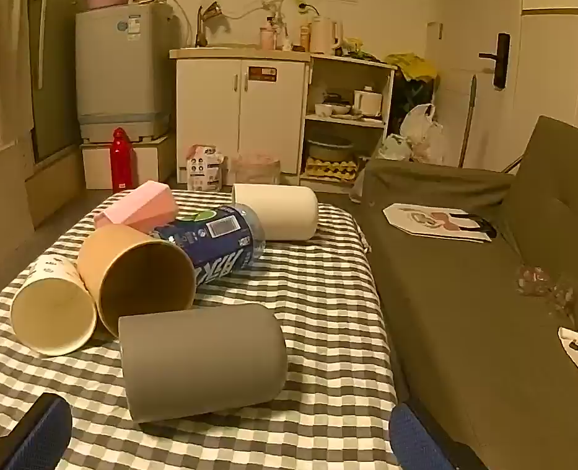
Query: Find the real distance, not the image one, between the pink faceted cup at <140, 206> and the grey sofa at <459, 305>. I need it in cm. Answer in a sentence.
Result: A straight line from the pink faceted cup at <140, 206> to the grey sofa at <459, 305> would be 66.9 cm long.
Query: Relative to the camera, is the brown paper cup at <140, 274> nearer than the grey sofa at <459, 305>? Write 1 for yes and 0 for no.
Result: 1
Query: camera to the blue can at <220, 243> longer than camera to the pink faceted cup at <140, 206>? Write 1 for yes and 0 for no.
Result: 0
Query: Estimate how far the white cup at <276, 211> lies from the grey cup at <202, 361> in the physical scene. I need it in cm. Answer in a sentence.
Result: A straight line from the grey cup at <202, 361> to the white cup at <276, 211> would be 26.8 cm long.
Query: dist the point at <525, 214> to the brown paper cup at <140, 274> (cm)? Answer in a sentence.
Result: The Euclidean distance from the point at <525, 214> to the brown paper cup at <140, 274> measures 114.9 cm.
